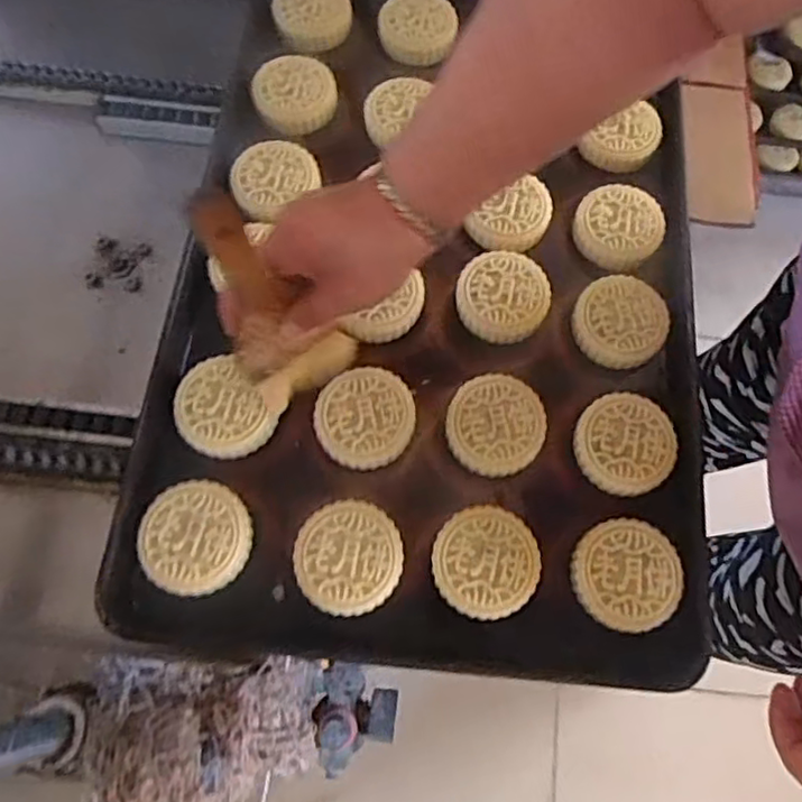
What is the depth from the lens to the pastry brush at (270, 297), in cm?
42.7
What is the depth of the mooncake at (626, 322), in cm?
55.0
